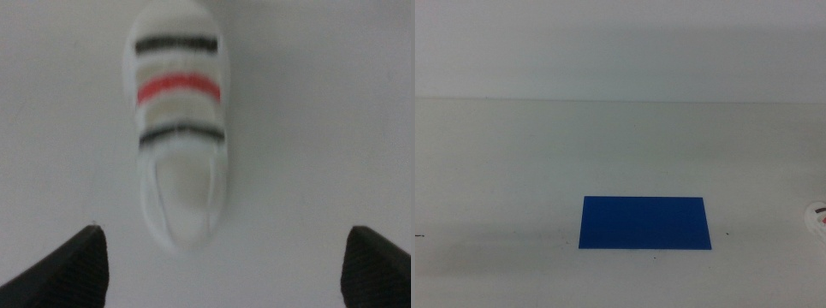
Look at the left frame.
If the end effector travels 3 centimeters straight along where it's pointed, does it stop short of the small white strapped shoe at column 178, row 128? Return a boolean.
True

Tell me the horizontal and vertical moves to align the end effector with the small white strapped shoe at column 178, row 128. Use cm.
Left by 1.7 centimeters / up by 2.2 centimeters

